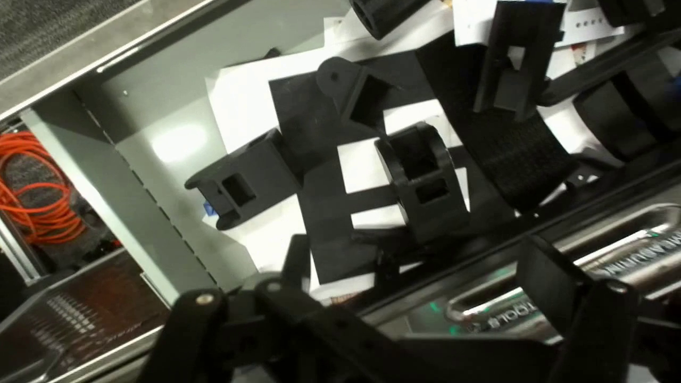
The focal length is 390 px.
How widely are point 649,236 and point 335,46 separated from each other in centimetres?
23.8

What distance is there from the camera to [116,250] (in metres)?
0.93

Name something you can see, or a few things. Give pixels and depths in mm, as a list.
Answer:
- side wall [127, 207]: 287 mm
- forked black block [265, 175]: 277 mm

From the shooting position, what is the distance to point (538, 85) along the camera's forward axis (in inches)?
10.98

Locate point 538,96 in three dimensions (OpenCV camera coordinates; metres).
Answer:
(0.142, -0.071, 0.284)

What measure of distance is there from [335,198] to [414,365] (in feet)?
0.86

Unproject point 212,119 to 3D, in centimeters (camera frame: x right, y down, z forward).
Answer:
(-10.2, -5.8, 30.6)

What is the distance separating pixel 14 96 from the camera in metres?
0.22

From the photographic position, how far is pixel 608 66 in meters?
0.30

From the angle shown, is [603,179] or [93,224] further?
[93,224]

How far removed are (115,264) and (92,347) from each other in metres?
0.51

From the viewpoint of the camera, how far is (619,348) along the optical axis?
8.4 cm

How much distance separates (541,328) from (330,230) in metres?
0.18

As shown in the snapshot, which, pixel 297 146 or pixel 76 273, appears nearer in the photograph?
pixel 297 146

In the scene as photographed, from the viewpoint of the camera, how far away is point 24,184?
100.5cm

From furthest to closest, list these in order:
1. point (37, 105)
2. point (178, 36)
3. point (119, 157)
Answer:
point (119, 157)
point (178, 36)
point (37, 105)

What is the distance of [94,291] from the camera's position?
2.337 feet

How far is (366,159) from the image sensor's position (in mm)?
325
